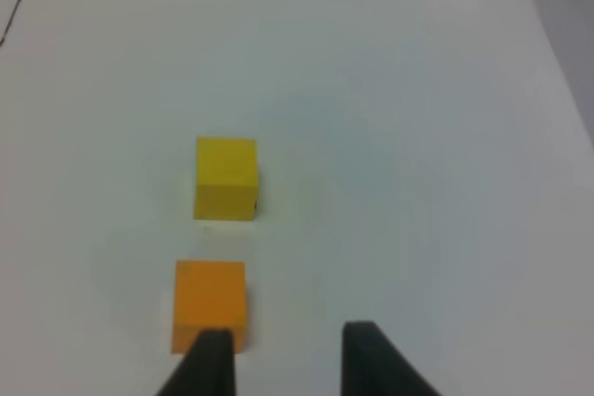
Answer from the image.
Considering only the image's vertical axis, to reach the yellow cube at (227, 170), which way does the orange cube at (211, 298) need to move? up
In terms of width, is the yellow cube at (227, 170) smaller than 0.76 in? no
